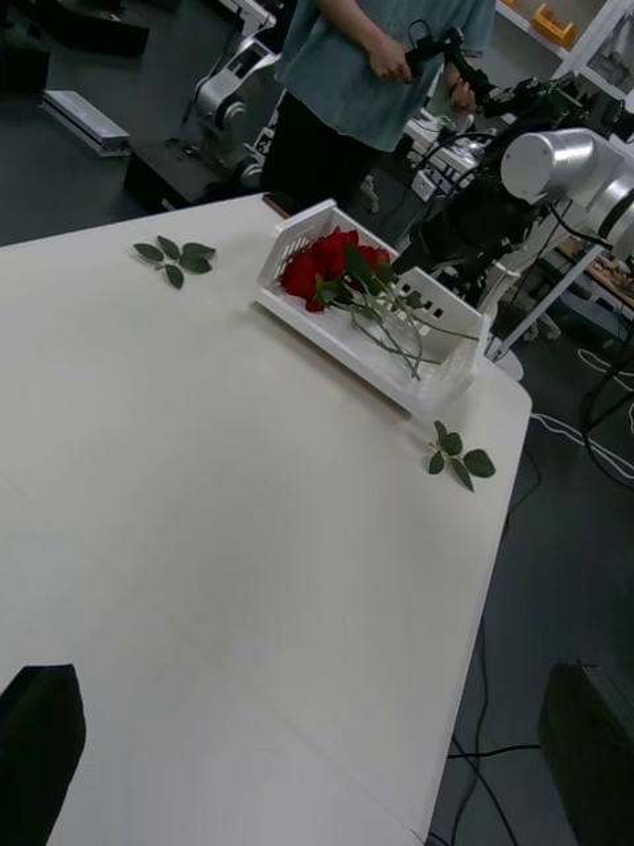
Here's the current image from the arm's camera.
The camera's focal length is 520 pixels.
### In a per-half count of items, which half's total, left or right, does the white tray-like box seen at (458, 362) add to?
Right.

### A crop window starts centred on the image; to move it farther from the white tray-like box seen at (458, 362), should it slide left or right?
Left.

